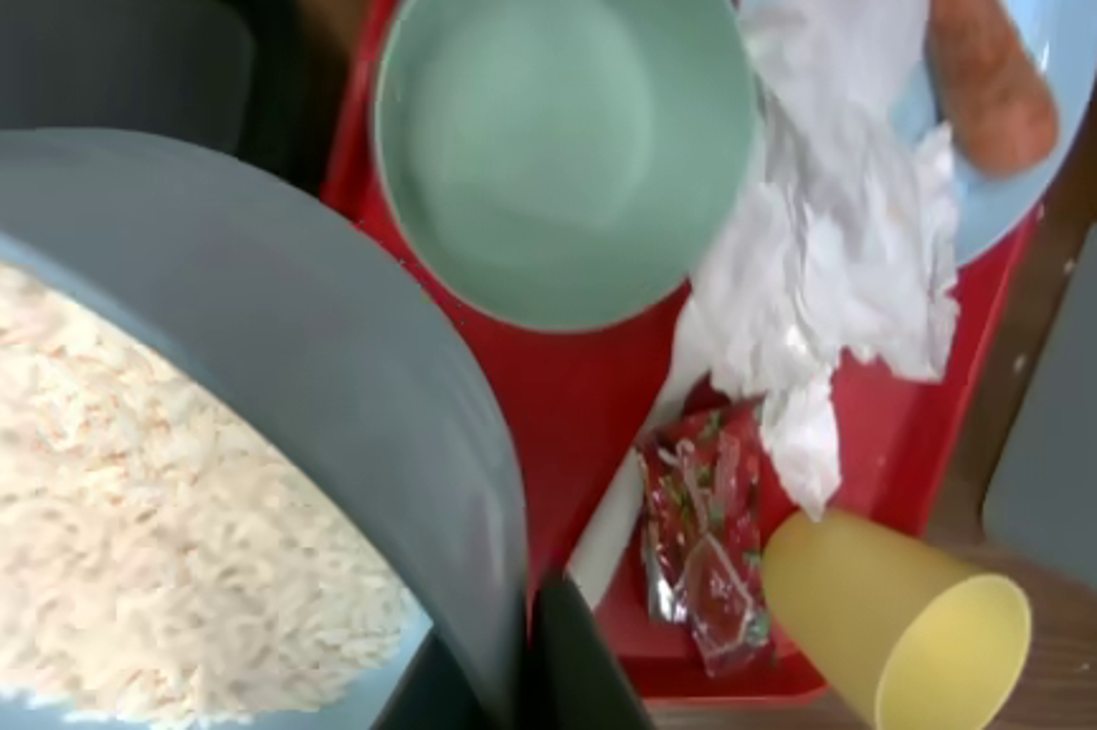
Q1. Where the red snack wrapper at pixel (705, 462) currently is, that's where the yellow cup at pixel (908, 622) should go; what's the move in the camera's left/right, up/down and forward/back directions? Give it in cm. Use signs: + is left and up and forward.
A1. 6.4, 5.0, 3.8

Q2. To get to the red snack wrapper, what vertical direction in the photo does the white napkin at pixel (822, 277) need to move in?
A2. down

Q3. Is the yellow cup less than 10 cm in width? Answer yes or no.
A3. yes

